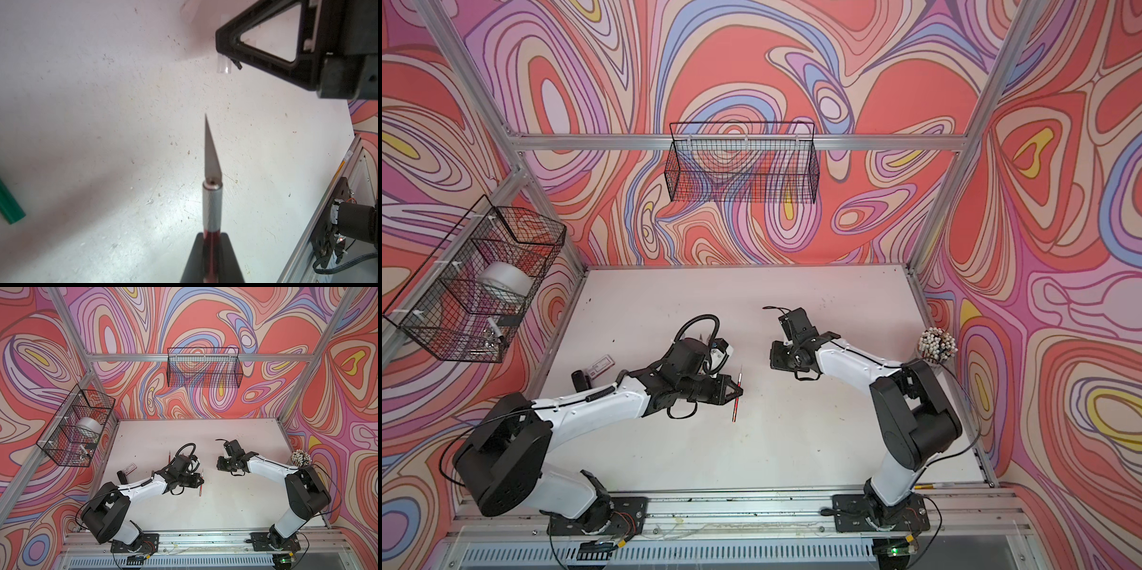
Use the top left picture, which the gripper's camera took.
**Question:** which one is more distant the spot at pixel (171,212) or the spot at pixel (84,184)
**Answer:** spot at pixel (171,212)

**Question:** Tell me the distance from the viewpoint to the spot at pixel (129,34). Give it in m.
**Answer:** 0.160

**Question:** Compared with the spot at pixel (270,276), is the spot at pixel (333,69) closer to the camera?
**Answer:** Yes

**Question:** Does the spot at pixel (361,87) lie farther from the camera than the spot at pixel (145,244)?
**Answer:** No

